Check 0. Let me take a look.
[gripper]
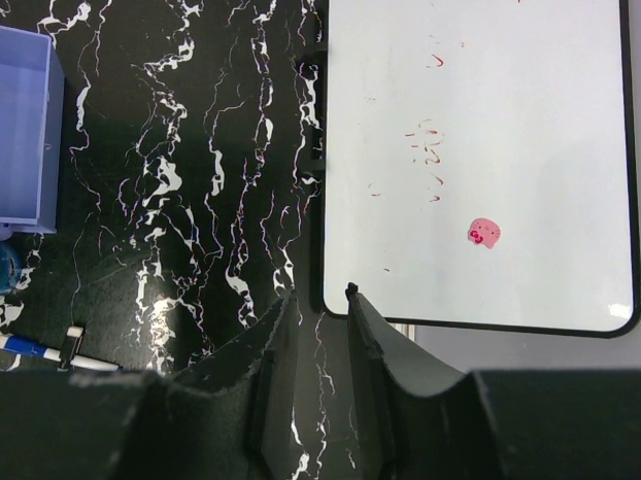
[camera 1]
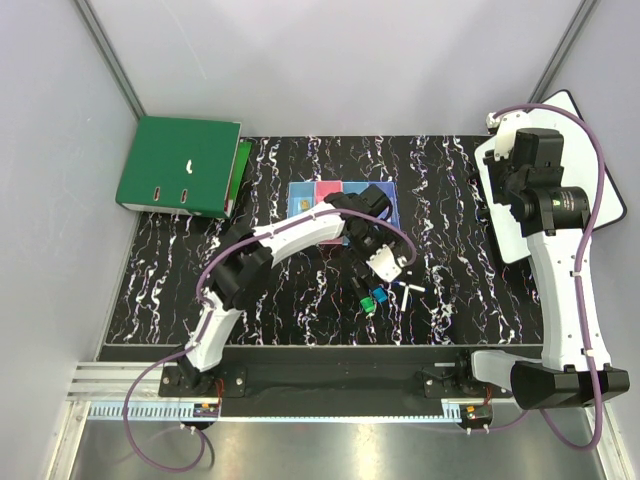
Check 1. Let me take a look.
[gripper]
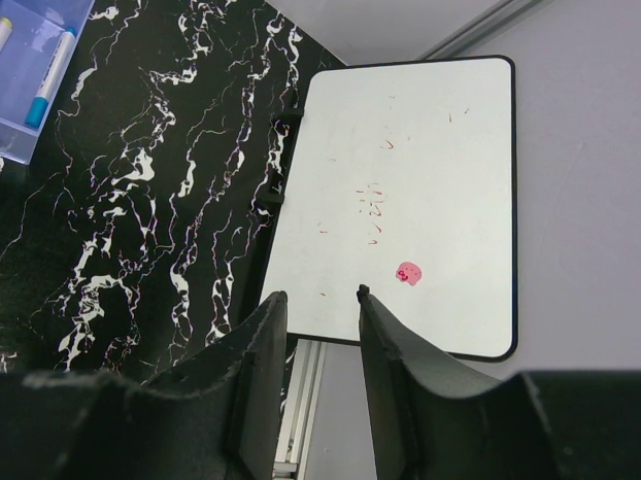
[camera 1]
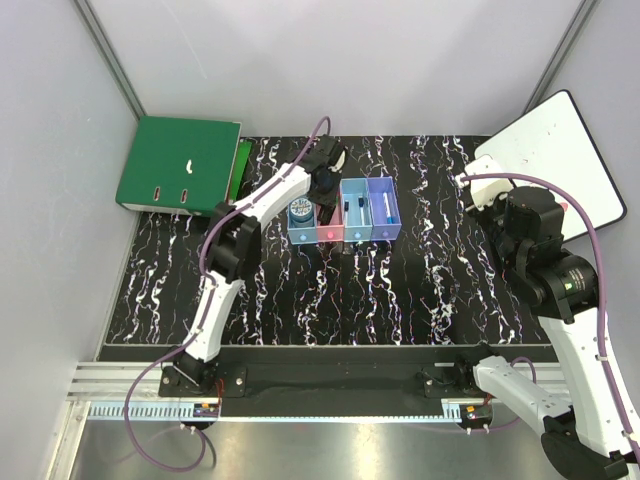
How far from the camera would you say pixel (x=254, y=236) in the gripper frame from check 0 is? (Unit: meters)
0.472

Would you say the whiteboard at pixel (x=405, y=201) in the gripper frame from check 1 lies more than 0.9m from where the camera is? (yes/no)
no

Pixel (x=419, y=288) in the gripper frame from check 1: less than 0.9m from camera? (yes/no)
yes

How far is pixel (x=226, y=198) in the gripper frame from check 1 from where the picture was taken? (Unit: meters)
0.532

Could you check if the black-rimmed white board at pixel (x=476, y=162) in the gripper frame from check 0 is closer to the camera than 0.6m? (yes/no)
yes

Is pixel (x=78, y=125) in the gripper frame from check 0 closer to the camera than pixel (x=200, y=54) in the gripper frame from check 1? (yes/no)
yes

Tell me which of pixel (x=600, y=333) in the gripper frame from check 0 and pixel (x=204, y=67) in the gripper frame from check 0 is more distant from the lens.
pixel (x=204, y=67) in the gripper frame from check 0

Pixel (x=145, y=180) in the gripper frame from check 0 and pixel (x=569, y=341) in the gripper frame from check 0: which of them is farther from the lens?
pixel (x=145, y=180) in the gripper frame from check 0

